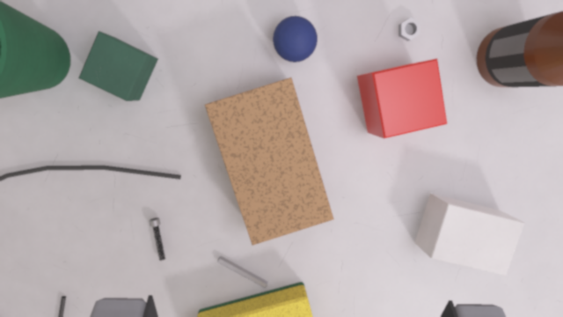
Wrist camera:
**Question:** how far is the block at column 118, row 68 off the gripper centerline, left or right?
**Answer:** Left by 12.6 centimeters

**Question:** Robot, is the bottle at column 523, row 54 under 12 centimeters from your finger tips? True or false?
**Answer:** False

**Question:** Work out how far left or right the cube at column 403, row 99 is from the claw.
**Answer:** Right by 8.9 centimeters

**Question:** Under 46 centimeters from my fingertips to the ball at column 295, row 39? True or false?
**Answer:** True

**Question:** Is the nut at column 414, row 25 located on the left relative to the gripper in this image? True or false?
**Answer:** False

